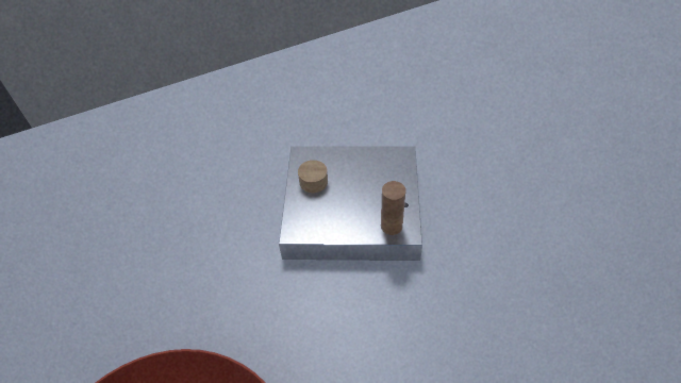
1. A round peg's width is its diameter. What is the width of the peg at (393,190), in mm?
15
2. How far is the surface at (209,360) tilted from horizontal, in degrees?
86
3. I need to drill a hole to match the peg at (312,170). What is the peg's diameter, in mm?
20
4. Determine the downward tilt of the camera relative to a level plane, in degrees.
51
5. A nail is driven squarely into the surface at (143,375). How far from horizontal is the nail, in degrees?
10
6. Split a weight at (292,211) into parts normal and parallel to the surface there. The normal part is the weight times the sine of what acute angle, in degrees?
90
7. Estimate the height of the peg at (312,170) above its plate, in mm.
12
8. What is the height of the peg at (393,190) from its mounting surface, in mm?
38
